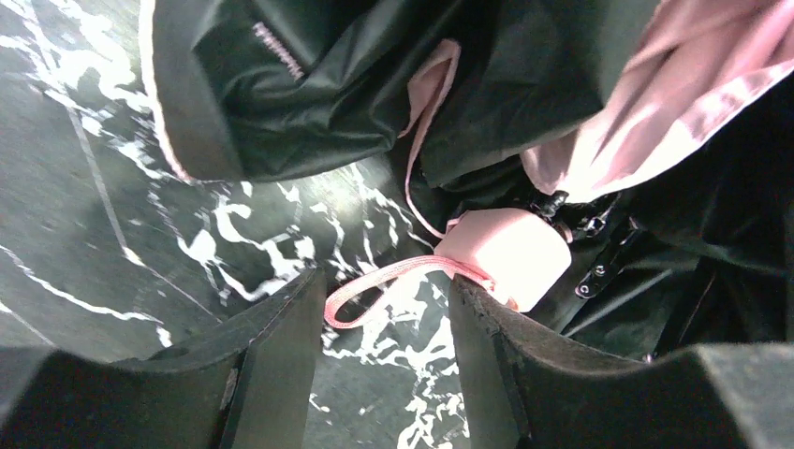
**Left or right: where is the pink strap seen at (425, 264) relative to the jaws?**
right

